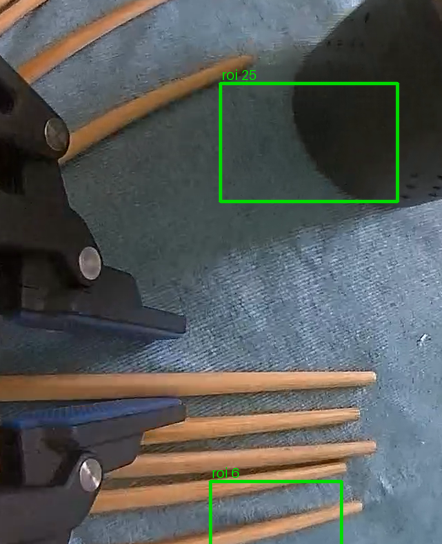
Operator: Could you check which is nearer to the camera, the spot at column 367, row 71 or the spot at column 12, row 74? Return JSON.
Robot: {"answer": "spot at column 12, row 74"}
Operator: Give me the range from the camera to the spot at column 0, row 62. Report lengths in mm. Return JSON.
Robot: {"answer_mm": 63}
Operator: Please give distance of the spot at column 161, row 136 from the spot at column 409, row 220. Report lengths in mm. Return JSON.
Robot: {"answer_mm": 98}
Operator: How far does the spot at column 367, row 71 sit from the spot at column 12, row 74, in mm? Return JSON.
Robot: {"answer_mm": 86}
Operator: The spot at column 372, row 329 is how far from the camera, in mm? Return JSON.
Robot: {"answer_mm": 149}
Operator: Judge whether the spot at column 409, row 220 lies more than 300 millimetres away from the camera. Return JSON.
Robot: {"answer": false}
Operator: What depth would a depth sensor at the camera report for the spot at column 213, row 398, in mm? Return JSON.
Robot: {"answer_mm": 134}
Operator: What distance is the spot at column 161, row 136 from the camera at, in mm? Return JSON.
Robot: {"answer_mm": 136}
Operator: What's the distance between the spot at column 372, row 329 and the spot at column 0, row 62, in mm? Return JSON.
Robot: {"answer_mm": 142}
